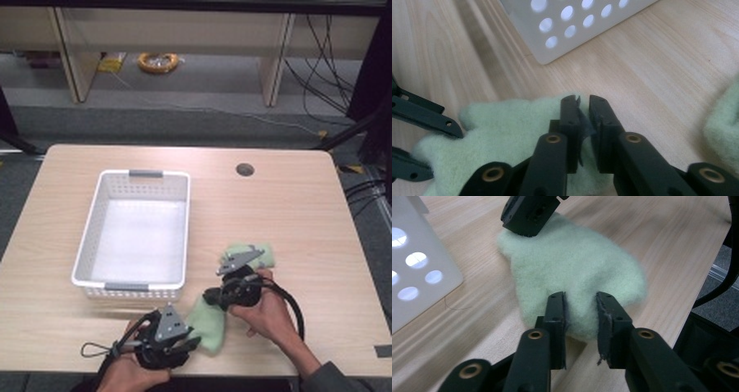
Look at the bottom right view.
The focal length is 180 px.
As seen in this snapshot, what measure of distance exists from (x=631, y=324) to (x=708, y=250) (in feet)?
0.474

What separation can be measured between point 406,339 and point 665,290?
0.578 feet

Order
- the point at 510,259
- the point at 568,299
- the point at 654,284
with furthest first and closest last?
the point at 654,284 → the point at 510,259 → the point at 568,299

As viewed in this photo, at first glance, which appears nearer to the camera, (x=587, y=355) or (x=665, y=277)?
(x=587, y=355)

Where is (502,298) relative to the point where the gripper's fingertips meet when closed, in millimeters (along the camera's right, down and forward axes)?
(-53, -4, 10)

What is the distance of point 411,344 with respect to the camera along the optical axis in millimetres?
105

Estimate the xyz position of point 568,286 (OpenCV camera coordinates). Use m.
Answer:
(0.001, -0.004, 0.098)

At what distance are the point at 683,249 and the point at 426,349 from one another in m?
0.207

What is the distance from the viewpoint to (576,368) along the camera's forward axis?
0.340ft

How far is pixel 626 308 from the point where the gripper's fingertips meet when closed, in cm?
3.3

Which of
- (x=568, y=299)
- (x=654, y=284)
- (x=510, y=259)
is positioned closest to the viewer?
(x=568, y=299)

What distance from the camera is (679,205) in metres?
0.188

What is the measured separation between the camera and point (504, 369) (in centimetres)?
6.3

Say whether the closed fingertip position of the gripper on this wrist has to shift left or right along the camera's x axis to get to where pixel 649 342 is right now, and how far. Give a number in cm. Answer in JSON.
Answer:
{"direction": "right", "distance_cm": 2.0}

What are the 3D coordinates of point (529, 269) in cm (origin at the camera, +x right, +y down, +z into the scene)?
(-2.1, -1.4, 10.4)

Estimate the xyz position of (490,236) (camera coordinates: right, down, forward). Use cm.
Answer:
(-6.5, -5.0, 15.2)

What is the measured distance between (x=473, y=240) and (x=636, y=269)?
0.130 m

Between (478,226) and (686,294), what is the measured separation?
18.0 cm

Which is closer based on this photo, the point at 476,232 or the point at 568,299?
the point at 568,299

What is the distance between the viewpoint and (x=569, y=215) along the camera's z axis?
170 mm

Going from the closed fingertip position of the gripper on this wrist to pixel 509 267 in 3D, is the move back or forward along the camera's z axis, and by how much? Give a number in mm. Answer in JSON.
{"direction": "forward", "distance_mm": 23}

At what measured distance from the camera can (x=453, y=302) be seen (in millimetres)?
120

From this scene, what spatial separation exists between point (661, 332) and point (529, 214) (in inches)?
4.73

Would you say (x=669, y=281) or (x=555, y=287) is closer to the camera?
(x=555, y=287)

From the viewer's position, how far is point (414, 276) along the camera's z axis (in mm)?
93

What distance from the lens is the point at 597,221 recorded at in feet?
0.555

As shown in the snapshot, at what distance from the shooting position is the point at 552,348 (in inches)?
2.82
